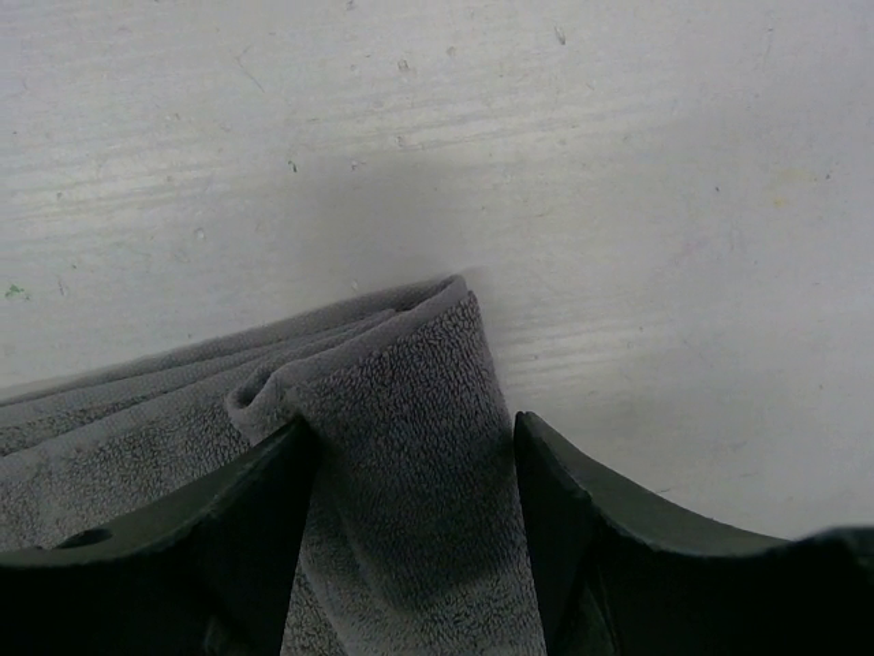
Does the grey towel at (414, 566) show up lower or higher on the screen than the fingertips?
Lower.
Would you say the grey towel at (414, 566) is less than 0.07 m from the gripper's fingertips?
Yes.
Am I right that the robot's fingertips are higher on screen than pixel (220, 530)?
Yes.
